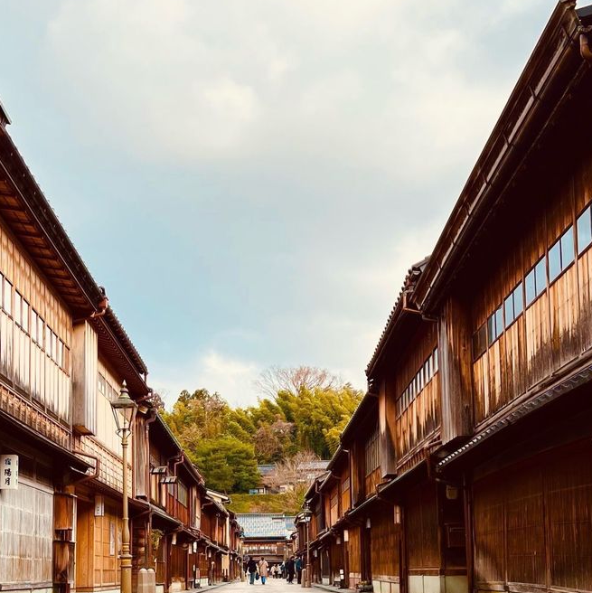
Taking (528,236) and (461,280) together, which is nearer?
(528,236)

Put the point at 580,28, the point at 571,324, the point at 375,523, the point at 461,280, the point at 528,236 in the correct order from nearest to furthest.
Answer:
the point at 580,28
the point at 571,324
the point at 528,236
the point at 461,280
the point at 375,523

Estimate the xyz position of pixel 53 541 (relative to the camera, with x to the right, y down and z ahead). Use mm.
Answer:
(-6289, 6371, 26444)

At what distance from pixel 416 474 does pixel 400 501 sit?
6.21 meters

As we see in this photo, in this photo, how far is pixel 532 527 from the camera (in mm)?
19660

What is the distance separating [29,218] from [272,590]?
40.6m

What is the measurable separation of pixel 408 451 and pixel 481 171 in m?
17.0

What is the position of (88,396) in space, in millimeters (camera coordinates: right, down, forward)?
(-6216, 2985, 30657)

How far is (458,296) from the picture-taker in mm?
25015

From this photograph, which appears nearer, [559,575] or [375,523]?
[559,575]

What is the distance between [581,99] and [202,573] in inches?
2648

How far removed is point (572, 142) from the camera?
53.9 ft

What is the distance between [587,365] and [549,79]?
4.09m

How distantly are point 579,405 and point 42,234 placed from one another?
14.0 m

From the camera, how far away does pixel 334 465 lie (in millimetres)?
60117

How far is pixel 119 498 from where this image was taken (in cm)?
3652

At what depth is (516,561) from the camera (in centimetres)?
2101

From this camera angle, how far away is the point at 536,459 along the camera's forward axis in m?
19.0

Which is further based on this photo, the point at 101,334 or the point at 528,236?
the point at 101,334

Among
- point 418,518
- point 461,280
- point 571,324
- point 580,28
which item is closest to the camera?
point 580,28

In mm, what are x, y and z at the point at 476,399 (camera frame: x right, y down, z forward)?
(4200, 2391, 24177)

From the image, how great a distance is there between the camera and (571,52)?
45.3 ft

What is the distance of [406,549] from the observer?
3422 centimetres
